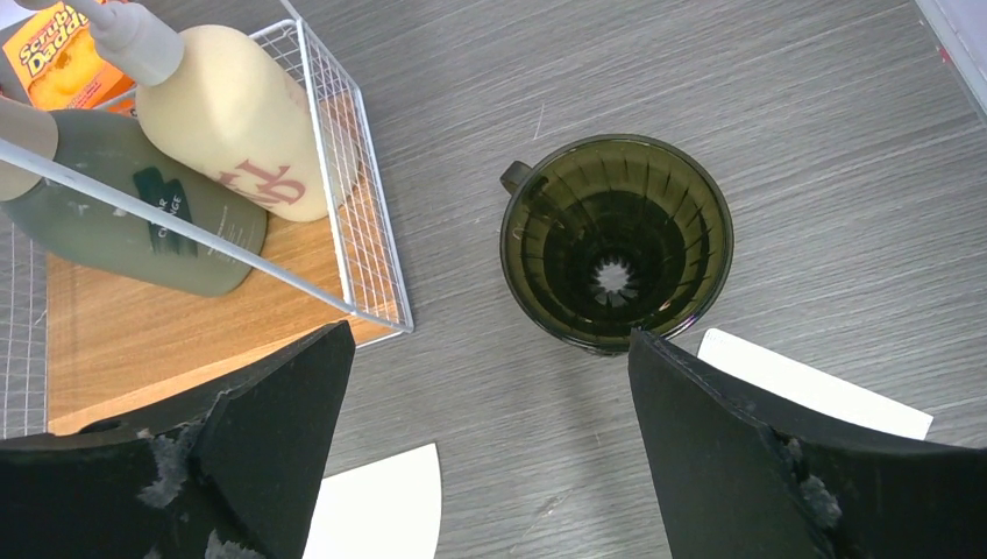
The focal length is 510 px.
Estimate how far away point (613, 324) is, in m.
0.248
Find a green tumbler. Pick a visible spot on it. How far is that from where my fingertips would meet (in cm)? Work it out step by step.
Where the fingertips would meet: at (485, 338), depth: about 14.9 cm
Green tumbler: at (618, 227), depth: about 28.6 cm
Forward = object depth - fingertip depth = 28.6 - 14.9 = 13.7 cm
Right of the fingertips: about 7.2 cm
Down from the fingertips: about -4.7 cm
Total distance = sqrt(forward^2 + right^2 + down^2) = sqrt(13.7^2 + 7.2^2 + (-4.7)^2) = 16.2 cm
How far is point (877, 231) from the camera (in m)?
0.283
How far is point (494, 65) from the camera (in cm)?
36.8
